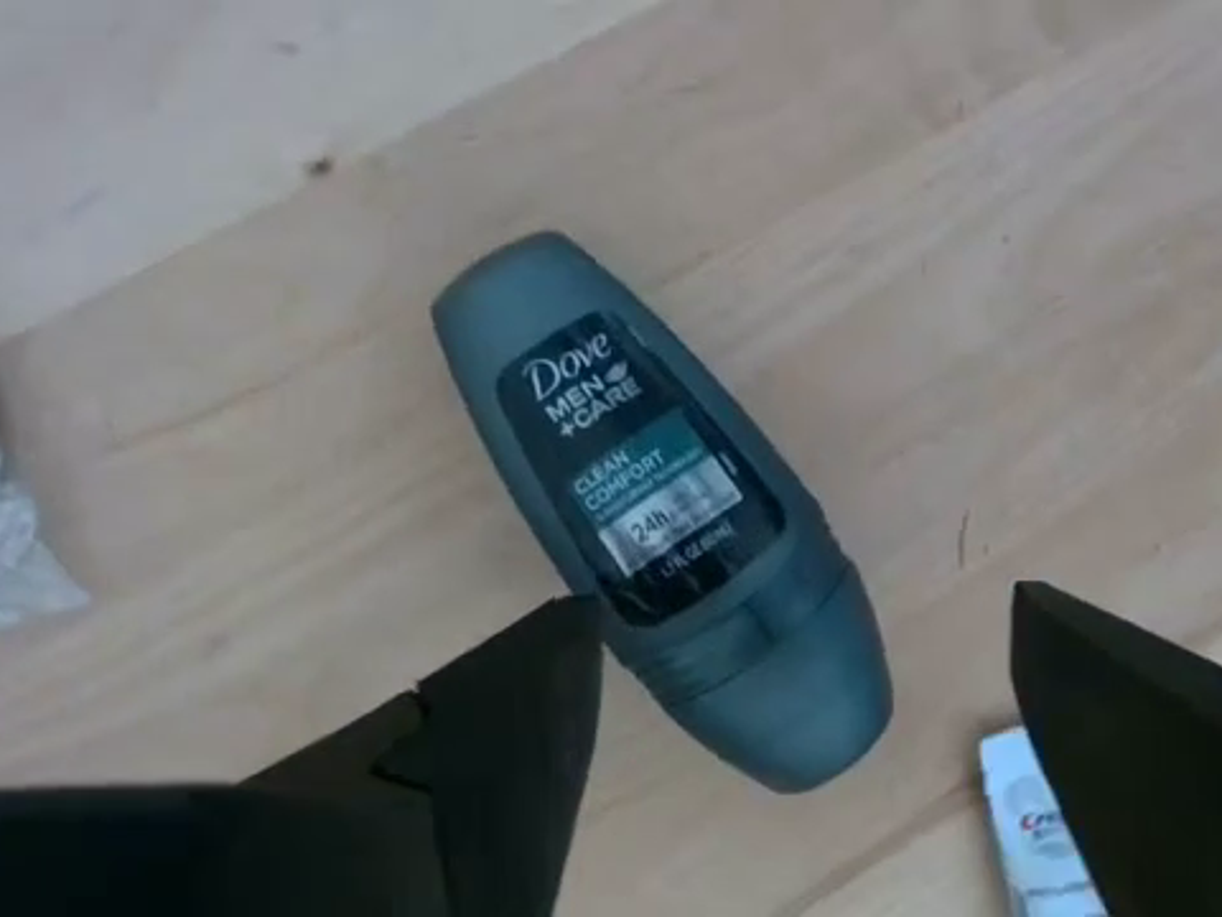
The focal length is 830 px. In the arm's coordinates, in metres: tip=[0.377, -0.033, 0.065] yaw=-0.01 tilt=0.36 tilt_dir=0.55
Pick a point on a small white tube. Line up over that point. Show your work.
Small white tube: pixel (1050, 880)
Where the gripper would land: (734, 556)
Offset right in the picture ≈ 0.085 m
Offset up in the picture ≈ -0.092 m
Picture right, in the arm's axes = (cos(yaw), sin(yaw)) = (cos(-0.01), sin(-0.01)) = (1.000, -0.010)
Picture up, in the arm's axes = (-sin(yaw), cos(yaw)) = (0.010, 1.000)
Move = offset right × picture right + offset up × picture up = 0.085 × (1.000, -0.010) + (-0.092) × (0.010, 1.000) = (0.084, -0.093) m
New position = tip + move = (0.377, -0.033) + (0.084, -0.093) = (0.461, -0.126) m
Distance to move = √(0.084² + (-0.093)²) = 0.125 m
Lined up before the move (within 0.02 m)? 0.125 ≥ 0.02, so no
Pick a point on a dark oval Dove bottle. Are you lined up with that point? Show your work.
Dark oval Dove bottle: pixel (675, 518)
Where the gripper would land: (734, 556)
Offset right in the picture ≈ -0.009 m
Offset up in the picture ≈ 0.007 m
Picture right, in the arm's axes = (cos(yaw), sin(yaw)) = (cos(-0.01), sin(-0.01)) = (1.000, -0.010)
Picture up, in the arm's axes = (-sin(yaw), cos(yaw)) = (0.010, 1.000)
Move = offset right × picture right + offset up × picture up = -0.009 × (1.000, -0.010) + 0.007 × (0.010, 1.000) = (-0.009, 0.007) m
New position = tip + move = (0.377, -0.033) + (-0.009, 0.007) = (0.368, -0.026) m
Distance to move = √((-0.009)² + 0.007²) = 0.011 m
Lined up (within 0.02 m)? 0.011 < 0.02, so yes
